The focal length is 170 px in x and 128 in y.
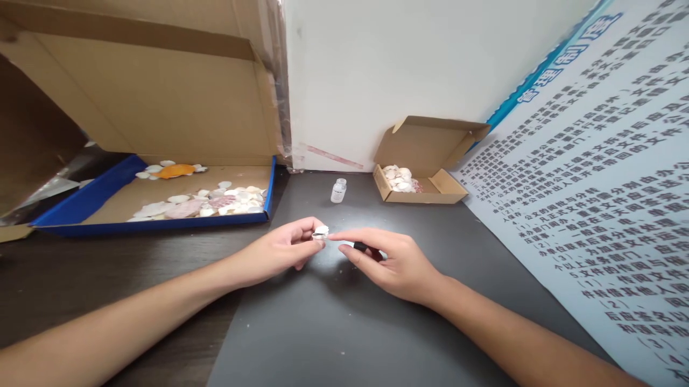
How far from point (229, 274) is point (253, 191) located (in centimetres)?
19.4

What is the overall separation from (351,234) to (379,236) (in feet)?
0.097

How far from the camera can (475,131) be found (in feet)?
1.118

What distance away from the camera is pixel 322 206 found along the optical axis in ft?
1.078

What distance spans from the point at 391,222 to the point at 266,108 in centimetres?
35.7

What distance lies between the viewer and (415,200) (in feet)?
1.190

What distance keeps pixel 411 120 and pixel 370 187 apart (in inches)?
7.55

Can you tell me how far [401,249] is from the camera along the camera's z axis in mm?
169

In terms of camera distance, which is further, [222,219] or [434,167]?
[434,167]

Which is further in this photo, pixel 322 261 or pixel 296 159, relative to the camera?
pixel 296 159

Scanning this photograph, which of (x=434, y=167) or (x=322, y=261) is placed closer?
(x=322, y=261)

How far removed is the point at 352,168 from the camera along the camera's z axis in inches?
16.62

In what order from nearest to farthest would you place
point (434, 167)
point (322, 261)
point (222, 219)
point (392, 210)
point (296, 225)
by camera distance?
point (296, 225)
point (322, 261)
point (222, 219)
point (392, 210)
point (434, 167)

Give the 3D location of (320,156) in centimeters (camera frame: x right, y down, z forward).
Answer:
(-4.2, -10.4, 37.9)

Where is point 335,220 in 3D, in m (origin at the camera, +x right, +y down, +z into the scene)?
(-0.007, 0.068, 0.303)

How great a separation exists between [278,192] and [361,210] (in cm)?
17.5

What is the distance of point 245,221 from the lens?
0.907ft

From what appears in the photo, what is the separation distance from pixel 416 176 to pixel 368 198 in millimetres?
194

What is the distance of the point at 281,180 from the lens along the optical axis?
0.376 metres

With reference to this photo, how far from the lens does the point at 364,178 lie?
1.399ft

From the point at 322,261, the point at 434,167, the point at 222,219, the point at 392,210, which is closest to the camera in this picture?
the point at 322,261

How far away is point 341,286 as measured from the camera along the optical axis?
21.4 cm

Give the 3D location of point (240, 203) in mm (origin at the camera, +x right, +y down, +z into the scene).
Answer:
(-158, 25, 269)
